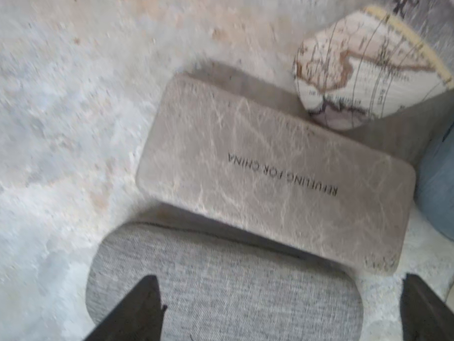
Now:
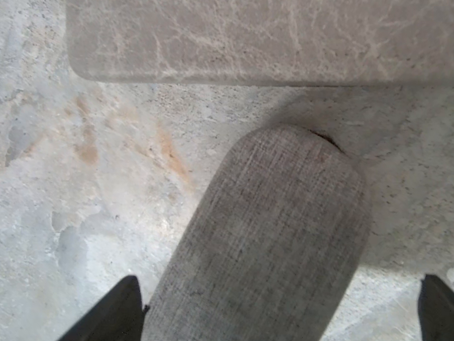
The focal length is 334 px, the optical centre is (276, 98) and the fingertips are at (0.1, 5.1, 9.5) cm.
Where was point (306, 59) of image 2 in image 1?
[285, 231]
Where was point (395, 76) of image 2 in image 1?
[327, 256]
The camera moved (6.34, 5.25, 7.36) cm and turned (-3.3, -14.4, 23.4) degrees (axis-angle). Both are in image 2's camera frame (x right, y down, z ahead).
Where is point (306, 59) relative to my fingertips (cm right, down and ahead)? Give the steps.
Same point in image 1: (285, 231)
Lens distortion: small, but non-square pixels can throw off triangulation
Estimated depth ≈ 10.8 cm
Right of the camera = (x − centre x) × depth ÷ focal length = (306 − 276) × 10.8 ÷ 334 = 1.0 cm
Down from the camera = (y − centre y) × depth ÷ focal length = (59 − 98) × 10.8 ÷ 334 = -1.3 cm
Offset = (right, down, depth) − fingertips = (1.0, -1.3, 10.8) − (0.1, 5.1, 9.5) = (0.9, -6.4, 1.3) cm
Between the fingers? no
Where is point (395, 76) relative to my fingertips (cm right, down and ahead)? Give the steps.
Same point in image 1: (327, 256)
Lens distortion: small, but non-square pixels can throw off triangulation
Estimated depth ≈ 10.7 cm
Right of the camera = (x − centre x) × depth ÷ focal length = (395 − 276) × 10.7 ÷ 334 = 3.8 cm
Down from the camera = (y − centre y) × depth ÷ focal length = (76 − 98) × 10.7 ÷ 334 = -0.7 cm
Offset = (right, down, depth) − fingertips = (3.8, -0.7, 10.7) − (0.1, 5.1, 9.5) = (3.7, -5.8, 1.2) cm
Between the fingers? no
